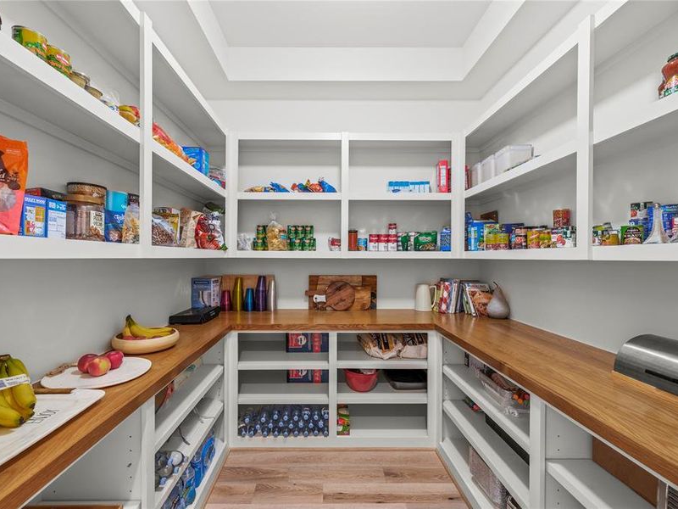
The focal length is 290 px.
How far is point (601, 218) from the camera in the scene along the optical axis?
1456 millimetres

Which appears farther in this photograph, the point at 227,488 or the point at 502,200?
the point at 502,200

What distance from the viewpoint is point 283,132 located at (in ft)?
7.05

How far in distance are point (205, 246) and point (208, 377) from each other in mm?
781

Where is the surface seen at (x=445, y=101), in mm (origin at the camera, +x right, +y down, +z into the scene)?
(872, -1272, 2474)

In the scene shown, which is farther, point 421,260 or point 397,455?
point 421,260

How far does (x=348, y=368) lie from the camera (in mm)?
2057

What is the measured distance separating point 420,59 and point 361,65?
16.9 inches

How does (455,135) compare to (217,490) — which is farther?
(455,135)

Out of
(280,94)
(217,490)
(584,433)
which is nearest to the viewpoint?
(584,433)

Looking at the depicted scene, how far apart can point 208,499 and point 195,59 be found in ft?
8.61

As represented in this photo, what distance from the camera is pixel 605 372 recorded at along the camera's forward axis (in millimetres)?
1185

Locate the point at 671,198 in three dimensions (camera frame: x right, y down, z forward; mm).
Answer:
(1277, -217, 1198)

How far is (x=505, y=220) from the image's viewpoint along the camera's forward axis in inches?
86.8

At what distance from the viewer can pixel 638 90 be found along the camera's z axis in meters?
1.32

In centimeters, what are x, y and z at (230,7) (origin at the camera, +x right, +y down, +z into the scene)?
(-67, -151, 175)

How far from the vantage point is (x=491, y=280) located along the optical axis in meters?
2.39

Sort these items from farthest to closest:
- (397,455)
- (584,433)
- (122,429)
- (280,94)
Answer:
(280,94) → (397,455) → (584,433) → (122,429)

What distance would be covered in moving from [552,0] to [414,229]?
153 centimetres

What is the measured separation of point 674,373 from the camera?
3.20ft

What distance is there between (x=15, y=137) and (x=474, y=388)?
222 centimetres

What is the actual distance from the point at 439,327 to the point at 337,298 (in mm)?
827

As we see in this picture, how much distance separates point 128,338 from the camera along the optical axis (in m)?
1.29
